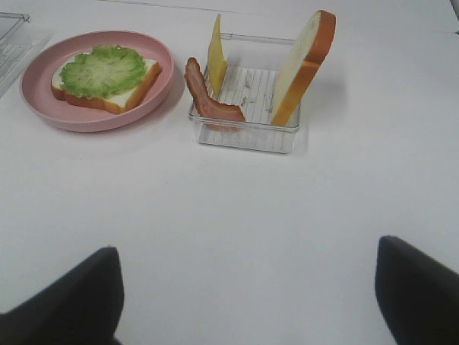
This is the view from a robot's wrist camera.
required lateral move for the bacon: left
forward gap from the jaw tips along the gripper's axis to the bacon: 14.2 in
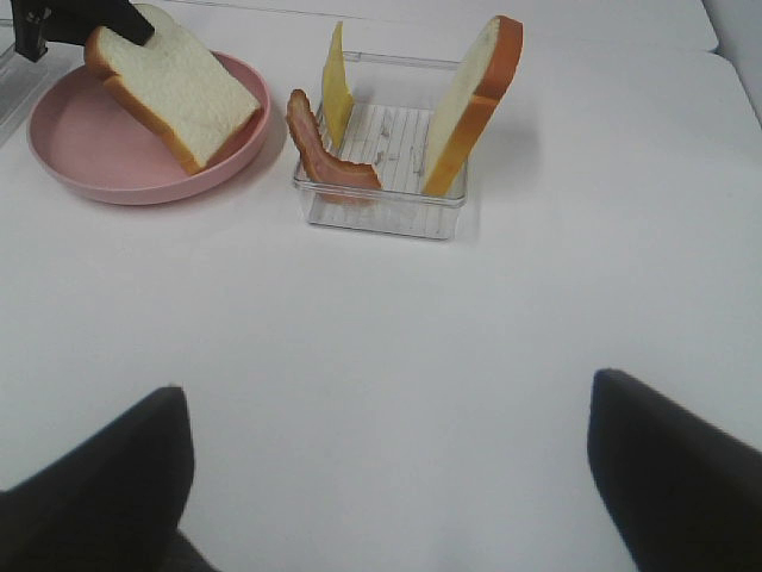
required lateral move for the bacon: left
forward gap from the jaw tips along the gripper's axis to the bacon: 14.3 in
